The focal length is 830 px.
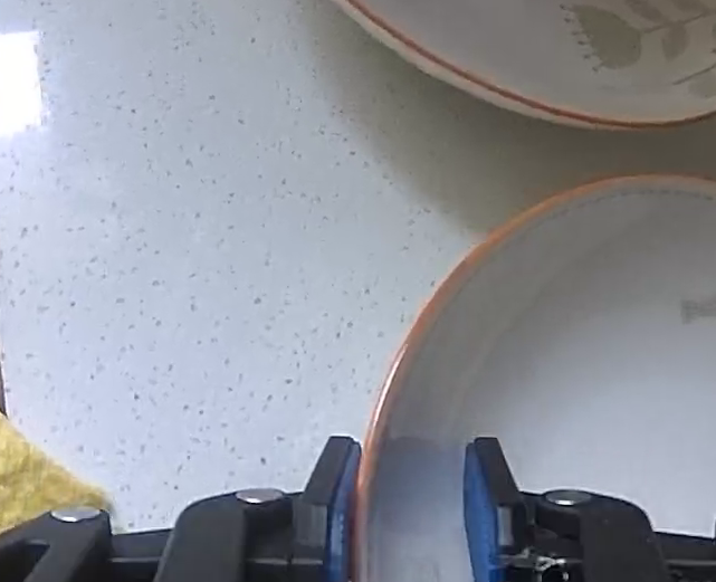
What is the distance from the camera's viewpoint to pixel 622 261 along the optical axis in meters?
0.19

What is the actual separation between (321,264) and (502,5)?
0.11 meters

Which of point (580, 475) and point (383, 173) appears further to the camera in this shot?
point (383, 173)

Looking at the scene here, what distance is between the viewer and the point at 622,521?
9.7 cm

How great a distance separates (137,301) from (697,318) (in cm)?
13.7

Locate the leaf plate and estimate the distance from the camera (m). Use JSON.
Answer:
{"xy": [664, 368], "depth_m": 0.197}

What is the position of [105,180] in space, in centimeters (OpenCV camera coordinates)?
(-6.3, -2.7, 20.2)

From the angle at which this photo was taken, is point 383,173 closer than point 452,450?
No

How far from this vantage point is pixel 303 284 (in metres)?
0.21

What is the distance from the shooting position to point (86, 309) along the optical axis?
189 millimetres

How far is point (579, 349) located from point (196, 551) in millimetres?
122

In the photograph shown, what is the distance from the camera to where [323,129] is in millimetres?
225

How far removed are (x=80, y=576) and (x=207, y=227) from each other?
0.427 ft

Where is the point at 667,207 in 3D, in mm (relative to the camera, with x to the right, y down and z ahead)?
(73, -20, 187)

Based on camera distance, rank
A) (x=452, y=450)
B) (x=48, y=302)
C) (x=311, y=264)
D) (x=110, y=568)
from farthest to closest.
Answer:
(x=311, y=264)
(x=48, y=302)
(x=452, y=450)
(x=110, y=568)

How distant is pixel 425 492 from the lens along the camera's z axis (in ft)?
0.52

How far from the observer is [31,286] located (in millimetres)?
187

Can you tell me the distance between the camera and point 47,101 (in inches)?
8.06
